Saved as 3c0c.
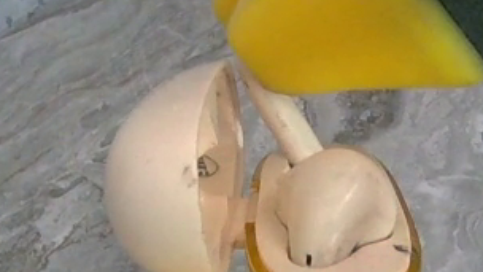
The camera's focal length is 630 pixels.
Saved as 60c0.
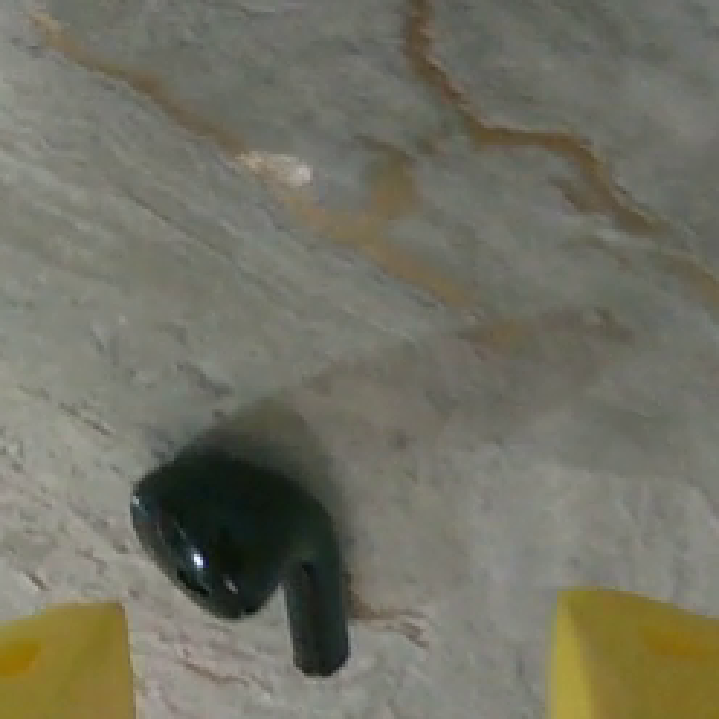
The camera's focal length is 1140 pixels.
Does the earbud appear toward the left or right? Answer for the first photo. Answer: Right
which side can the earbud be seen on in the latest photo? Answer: Left
